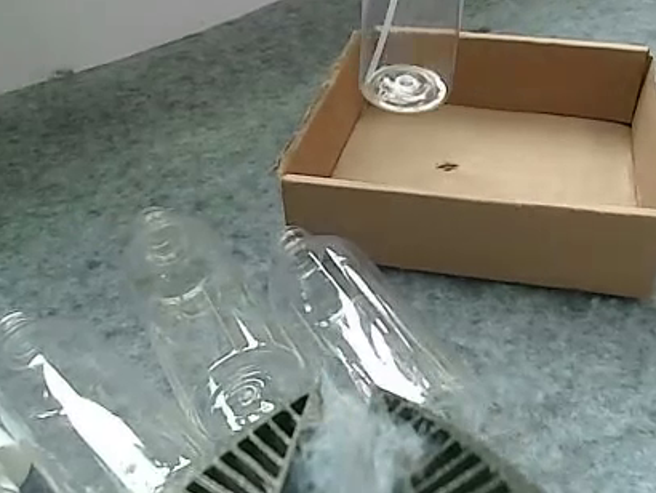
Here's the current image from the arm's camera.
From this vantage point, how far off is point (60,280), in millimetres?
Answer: 315 millimetres
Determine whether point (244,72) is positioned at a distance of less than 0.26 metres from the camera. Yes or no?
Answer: no
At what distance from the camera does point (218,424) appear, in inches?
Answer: 9.8 inches
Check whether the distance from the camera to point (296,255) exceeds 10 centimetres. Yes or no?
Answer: yes
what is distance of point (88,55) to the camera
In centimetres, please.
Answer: 47.6 centimetres
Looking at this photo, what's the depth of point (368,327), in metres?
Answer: 0.282 metres
